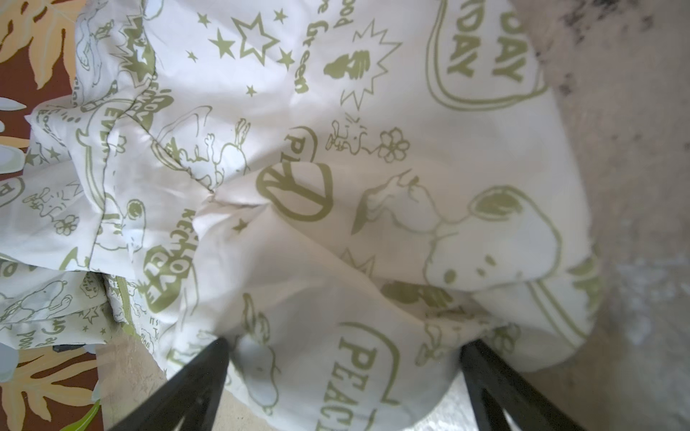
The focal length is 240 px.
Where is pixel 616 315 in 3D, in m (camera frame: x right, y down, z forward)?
(0.083, 0.028, 0.073)

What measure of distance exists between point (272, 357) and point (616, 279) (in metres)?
0.11

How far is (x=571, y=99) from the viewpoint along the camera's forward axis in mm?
76

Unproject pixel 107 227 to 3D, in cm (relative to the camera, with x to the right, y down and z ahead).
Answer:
(-20.0, 1.0, 20.5)

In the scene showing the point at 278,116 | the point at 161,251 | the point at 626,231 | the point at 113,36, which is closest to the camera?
the point at 626,231

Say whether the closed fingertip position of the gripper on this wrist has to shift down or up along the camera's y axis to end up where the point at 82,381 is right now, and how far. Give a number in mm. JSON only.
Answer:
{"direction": "down", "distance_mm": 335}

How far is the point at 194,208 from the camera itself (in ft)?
0.52

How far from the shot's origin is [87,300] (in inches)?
13.18

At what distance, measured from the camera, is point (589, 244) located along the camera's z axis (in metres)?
0.07

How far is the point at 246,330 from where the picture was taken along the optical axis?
0.272 feet

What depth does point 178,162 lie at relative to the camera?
0.17 metres

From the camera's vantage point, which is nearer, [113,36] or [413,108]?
[413,108]

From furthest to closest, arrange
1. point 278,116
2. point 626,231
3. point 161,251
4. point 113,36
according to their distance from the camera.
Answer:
point 113,36 > point 161,251 > point 278,116 > point 626,231

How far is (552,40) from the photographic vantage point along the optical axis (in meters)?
0.08

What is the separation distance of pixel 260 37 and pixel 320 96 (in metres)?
0.06

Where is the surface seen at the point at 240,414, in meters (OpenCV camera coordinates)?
(-0.083, 0.151, 0.196)

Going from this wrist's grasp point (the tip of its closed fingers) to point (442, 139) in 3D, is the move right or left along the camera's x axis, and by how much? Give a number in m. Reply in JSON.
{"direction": "right", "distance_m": 0.035}

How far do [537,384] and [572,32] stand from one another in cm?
10.9

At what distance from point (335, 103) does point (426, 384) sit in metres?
0.11

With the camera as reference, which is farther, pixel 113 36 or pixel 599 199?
pixel 113 36

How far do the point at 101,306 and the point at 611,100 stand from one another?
0.55 metres

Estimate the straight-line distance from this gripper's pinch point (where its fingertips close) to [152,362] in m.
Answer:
0.39

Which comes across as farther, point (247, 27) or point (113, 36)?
point (113, 36)

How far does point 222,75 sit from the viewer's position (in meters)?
0.15

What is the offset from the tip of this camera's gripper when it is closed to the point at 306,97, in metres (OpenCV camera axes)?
(-0.019, -0.106, 0.026)

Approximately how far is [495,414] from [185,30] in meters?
0.24

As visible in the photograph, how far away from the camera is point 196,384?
0.08 m
